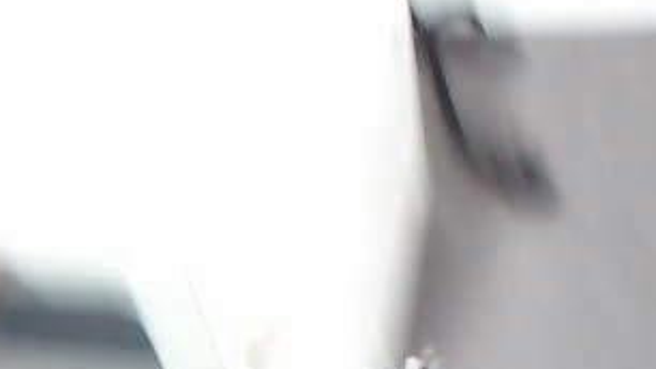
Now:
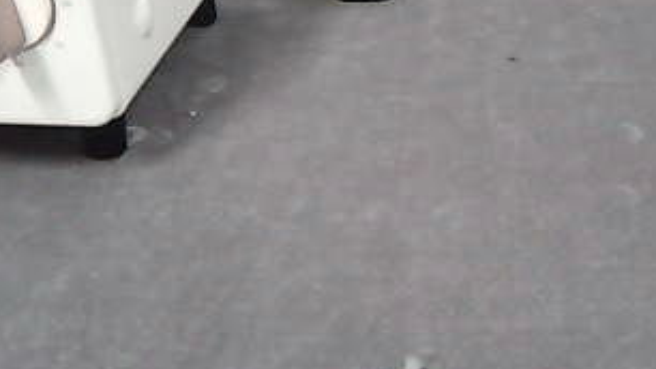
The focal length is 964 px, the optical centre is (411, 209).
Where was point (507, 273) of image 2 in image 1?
out of view
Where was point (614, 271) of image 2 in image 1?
out of view
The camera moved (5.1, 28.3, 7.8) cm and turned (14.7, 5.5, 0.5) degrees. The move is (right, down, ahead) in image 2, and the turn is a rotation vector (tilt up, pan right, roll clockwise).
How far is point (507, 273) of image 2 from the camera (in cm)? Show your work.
In image 1: out of view, so can't triangulate
Estimated depth ~ 34.6 cm
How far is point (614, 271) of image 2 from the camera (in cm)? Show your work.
In image 1: out of view, so can't triangulate
Estimated depth ~ 34.7 cm
